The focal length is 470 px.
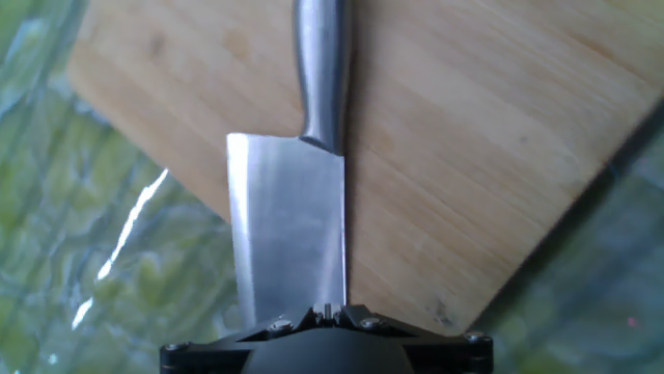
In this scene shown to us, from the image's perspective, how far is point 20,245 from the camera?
43.1 cm

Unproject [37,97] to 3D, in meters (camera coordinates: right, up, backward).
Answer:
(-0.251, 0.072, -0.397)

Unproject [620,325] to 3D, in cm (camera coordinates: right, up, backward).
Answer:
(14.8, -7.4, -24.4)

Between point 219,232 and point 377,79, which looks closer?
point 377,79

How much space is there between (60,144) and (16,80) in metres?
0.074

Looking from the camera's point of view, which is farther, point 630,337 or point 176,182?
point 176,182

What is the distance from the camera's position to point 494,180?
24.3cm

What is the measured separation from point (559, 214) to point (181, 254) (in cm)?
26.1

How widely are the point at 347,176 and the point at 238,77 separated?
0.095 m

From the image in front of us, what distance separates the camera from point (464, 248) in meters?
0.253

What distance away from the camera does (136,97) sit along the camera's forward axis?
12.99 inches

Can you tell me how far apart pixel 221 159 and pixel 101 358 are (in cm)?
23.2

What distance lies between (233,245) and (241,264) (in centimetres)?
1.4

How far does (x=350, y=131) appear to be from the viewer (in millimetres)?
271

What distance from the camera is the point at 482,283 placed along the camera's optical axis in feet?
0.826

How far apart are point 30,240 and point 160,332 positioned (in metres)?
0.159

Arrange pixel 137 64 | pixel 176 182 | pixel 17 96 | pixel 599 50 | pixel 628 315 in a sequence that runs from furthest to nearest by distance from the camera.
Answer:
1. pixel 17 96
2. pixel 176 182
3. pixel 137 64
4. pixel 628 315
5. pixel 599 50

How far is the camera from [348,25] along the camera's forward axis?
0.246m

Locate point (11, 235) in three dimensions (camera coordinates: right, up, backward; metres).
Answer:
(-0.298, -0.049, -0.434)

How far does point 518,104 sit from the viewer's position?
0.767ft

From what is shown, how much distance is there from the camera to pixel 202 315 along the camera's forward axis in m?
0.355

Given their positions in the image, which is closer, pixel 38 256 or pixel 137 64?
pixel 137 64

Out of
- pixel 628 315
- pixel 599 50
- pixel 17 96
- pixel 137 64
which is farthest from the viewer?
pixel 17 96
